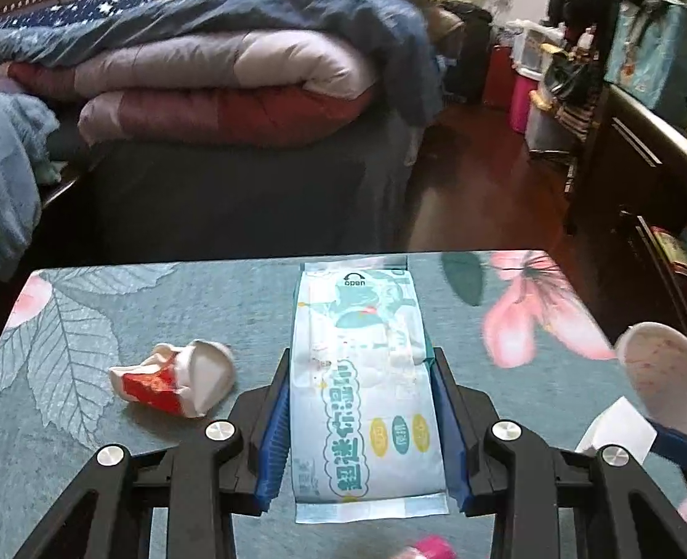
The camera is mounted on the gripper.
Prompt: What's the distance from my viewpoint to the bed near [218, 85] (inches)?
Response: 18.8 inches

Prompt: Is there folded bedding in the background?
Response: Yes, thick folded bedding is piled up behind the table.

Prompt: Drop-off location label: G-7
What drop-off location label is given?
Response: The drop-off location label is G-7.

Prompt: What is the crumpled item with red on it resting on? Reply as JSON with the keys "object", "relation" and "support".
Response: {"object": "crumpled item with red on it", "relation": "on", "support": "table"}

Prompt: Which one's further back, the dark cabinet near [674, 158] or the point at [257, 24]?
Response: the dark cabinet near [674, 158]

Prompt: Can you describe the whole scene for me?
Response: Two dark gripper arms are closed around the sides of a pale packet, above a table with a blue-grey floral covering. Crumpled and small items lie around it on the table. Behind it are folded bedding, a dark reddish floor and a cluttered area with containers and a dark cabinet.

